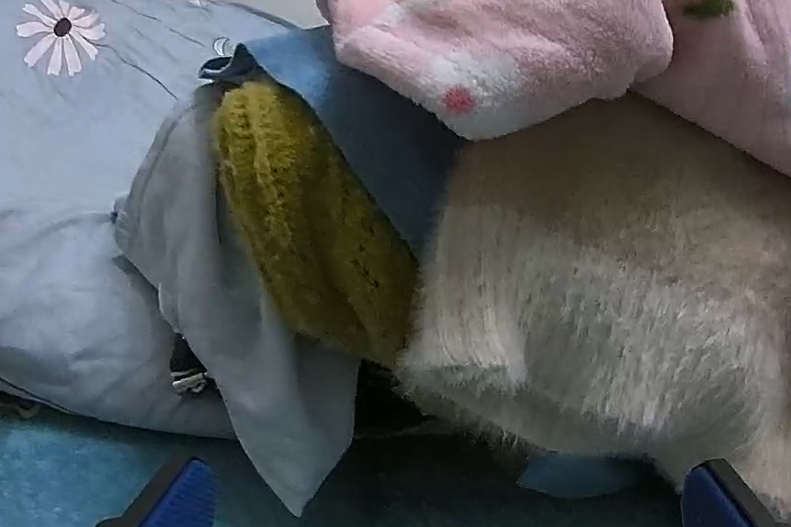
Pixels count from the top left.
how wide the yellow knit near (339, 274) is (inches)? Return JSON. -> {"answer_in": 1.7}
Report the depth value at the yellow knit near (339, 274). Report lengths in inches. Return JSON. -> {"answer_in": 7.0}
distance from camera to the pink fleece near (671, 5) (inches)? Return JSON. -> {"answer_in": 6.4}
